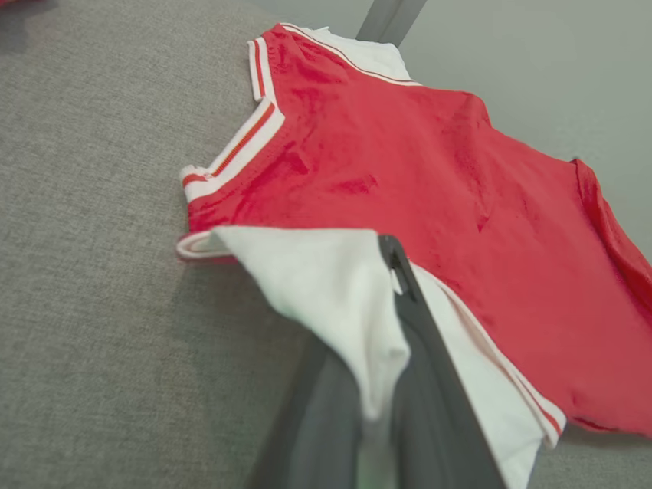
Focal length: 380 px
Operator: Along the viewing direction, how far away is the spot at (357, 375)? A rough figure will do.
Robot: 64 millimetres
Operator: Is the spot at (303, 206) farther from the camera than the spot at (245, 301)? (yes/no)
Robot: yes
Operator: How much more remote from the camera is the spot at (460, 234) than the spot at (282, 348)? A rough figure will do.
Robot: 86 millimetres
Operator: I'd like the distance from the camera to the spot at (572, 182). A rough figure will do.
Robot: 390 millimetres
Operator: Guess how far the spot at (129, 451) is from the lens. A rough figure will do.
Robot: 125 millimetres
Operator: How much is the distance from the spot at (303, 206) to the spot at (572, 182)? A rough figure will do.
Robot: 353 millimetres
